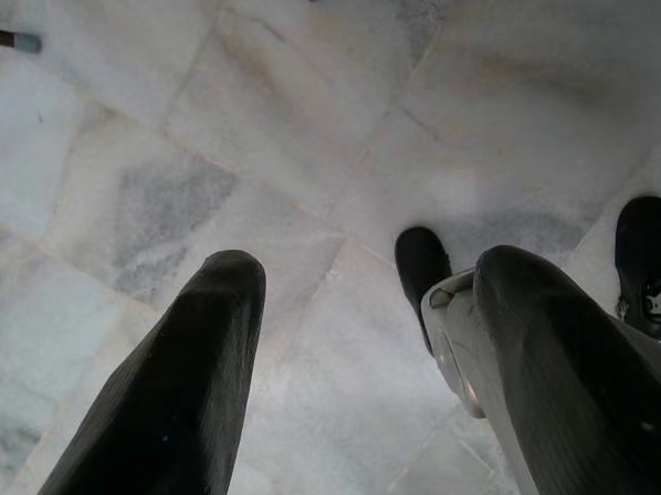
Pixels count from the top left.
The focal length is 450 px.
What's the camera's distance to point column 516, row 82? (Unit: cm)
60.2
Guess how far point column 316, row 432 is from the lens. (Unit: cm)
69.1
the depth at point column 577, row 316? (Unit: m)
0.070
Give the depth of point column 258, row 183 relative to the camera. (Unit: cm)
66.0
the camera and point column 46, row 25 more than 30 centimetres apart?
yes
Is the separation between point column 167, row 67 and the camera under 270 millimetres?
no
